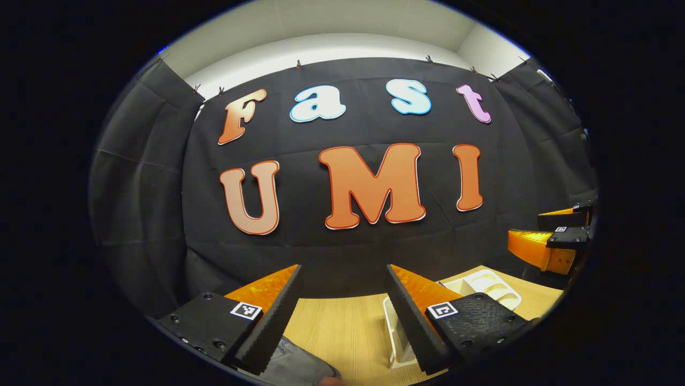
I want to know how far the black cloth wall at (348,252) is from the camera.
A. 62.7cm B. 92.5cm C. 136.4cm
A
Estimate depth: the surface at (368,266).
A. 29.4cm B. 63.5cm
B
Could you tell me how far apart the surface at (368,266) and the black cloth wall at (348,252) really are?
A. 23.1cm B. 11.5cm
B
